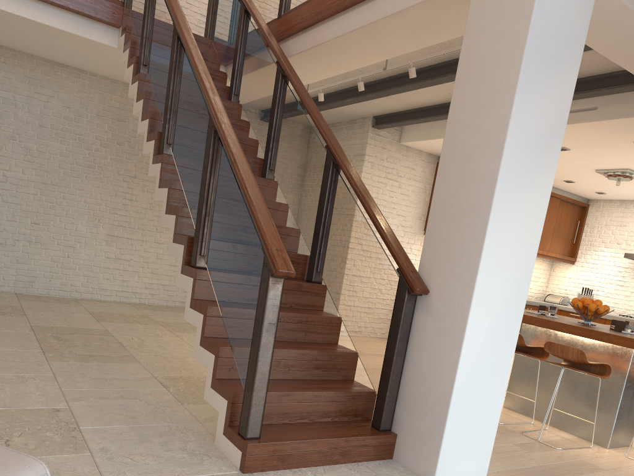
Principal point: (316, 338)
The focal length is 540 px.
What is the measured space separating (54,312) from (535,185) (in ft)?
17.1

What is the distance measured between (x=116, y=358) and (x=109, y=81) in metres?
4.29

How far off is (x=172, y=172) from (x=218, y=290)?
1457 mm

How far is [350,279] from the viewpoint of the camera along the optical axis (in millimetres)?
3619

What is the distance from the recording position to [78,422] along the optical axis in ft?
9.94

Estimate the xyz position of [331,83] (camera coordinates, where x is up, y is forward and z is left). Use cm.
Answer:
(267, 566, -15)

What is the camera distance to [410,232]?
8071mm

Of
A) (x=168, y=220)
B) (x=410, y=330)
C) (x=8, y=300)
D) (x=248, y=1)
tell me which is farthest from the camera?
(x=8, y=300)

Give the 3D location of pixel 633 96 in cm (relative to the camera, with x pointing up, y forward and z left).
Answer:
(221, 495, -290)

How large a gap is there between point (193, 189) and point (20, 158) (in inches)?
165

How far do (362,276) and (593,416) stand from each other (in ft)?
7.77

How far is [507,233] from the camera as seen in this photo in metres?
2.85

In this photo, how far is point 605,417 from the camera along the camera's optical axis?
14.1ft

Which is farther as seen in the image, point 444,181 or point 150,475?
point 444,181

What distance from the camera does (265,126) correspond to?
4.77m

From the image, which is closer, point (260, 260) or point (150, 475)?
point (150, 475)

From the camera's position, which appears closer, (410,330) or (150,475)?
(150,475)

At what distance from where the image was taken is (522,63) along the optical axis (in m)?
2.64

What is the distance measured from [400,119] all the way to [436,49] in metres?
2.17

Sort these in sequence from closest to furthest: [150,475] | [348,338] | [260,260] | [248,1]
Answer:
[150,475] → [260,260] → [248,1] → [348,338]

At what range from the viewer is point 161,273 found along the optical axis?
25.6ft

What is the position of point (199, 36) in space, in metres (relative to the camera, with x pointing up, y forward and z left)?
(3.30, 5.89, 1.29)

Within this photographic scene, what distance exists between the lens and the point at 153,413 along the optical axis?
3.37 meters
